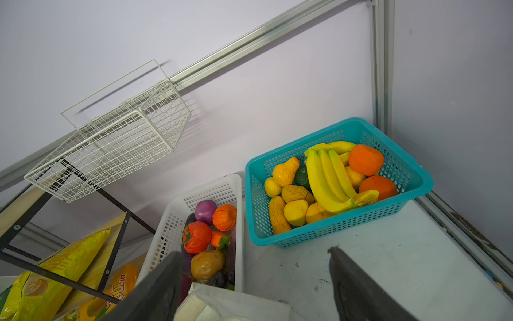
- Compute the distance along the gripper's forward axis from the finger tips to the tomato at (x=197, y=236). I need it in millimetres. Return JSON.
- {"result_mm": 262}
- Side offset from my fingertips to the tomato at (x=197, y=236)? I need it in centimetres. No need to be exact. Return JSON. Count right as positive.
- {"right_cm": -14}
